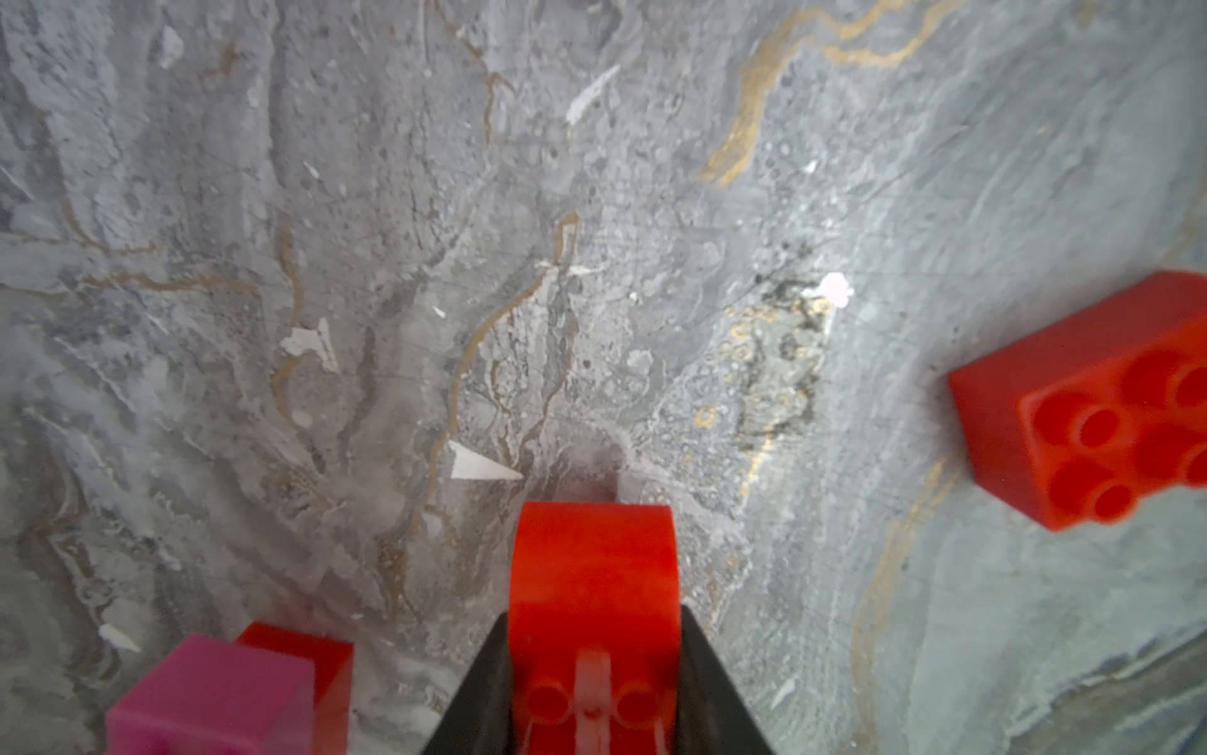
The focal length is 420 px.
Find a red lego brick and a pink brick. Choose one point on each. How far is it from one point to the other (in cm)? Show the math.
Red lego brick: pixel (593, 622), depth ≈ 7.8 cm
Pink brick: pixel (224, 698), depth ≈ 9.4 cm
Gap across the image ≈ 8.6 cm
Depth gap = 9.4 − 7.8 = 1.6 cm
Straight-line distance = √(gap across the image² + depth gap²) = √(8.6² + 1.6²) = 8.7 cm
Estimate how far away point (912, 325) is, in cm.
9.5
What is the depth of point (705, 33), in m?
0.081
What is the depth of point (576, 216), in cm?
9.1
